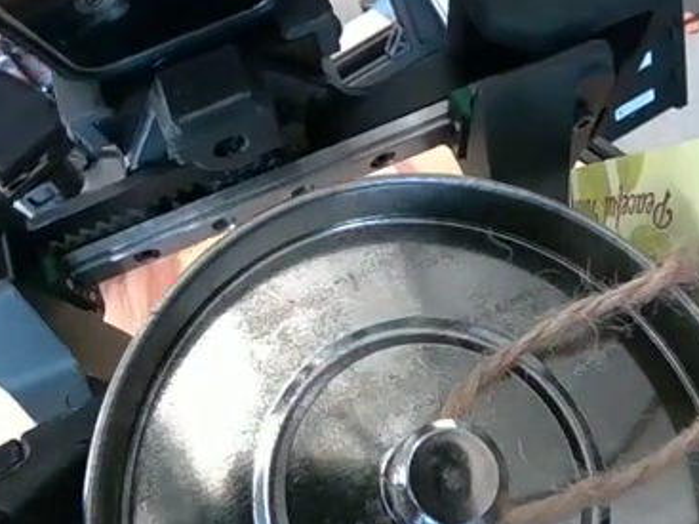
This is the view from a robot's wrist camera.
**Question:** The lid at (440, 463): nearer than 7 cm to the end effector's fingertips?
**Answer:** yep

